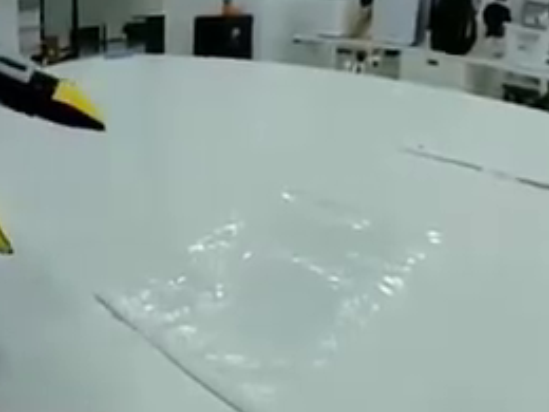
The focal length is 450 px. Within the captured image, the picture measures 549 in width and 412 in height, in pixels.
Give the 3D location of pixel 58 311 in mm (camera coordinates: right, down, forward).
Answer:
(-160, 75, 291)

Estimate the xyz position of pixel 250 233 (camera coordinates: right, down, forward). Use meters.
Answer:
(-0.022, 0.025, 0.399)

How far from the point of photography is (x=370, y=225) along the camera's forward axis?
41.2cm

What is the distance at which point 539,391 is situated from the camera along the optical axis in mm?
214

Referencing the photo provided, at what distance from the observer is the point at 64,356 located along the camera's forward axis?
0.824 ft

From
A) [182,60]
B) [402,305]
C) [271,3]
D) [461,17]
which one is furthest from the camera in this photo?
[271,3]

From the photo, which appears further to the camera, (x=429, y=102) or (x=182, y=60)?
(x=182, y=60)

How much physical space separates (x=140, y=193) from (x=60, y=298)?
191mm

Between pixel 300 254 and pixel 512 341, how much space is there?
18.2 centimetres

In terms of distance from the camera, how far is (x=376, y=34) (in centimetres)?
231.2

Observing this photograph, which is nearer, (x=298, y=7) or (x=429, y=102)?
(x=429, y=102)

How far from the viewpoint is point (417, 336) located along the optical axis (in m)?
0.270

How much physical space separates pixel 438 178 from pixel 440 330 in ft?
0.962

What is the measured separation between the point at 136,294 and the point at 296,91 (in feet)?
2.592

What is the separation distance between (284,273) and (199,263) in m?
0.069

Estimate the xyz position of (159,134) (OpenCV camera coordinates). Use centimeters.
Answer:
(-18.5, -11.3, 68.7)

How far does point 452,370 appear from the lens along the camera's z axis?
24.0 cm

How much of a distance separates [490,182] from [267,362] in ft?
1.324

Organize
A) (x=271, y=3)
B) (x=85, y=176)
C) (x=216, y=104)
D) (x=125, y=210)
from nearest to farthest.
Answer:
(x=125, y=210) < (x=85, y=176) < (x=216, y=104) < (x=271, y=3)

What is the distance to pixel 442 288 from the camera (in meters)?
0.318

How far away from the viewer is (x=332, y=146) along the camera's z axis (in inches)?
24.83

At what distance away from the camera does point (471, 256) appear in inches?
14.13
